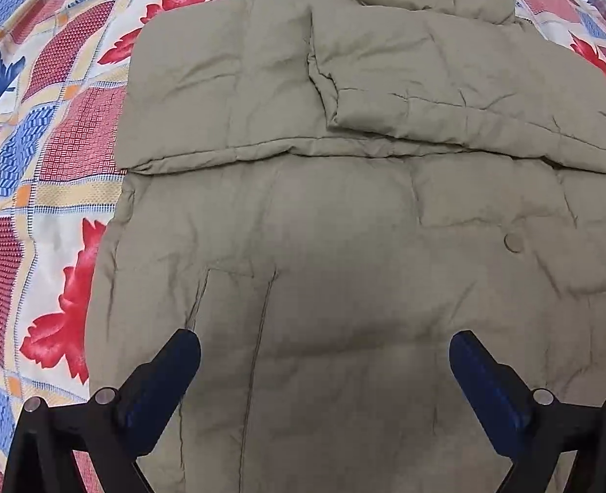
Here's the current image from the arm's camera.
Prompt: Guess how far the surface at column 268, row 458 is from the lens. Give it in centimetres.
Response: 13.1 centimetres.

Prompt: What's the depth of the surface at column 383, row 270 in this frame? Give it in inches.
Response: 6.0 inches.

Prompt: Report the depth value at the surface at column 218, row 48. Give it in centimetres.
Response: 17.8 centimetres.

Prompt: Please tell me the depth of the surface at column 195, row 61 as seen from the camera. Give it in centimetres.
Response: 17.6 centimetres.

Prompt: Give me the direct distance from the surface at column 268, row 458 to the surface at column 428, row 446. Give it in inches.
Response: 3.4 inches.

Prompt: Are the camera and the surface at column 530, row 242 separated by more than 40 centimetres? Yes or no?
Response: No.

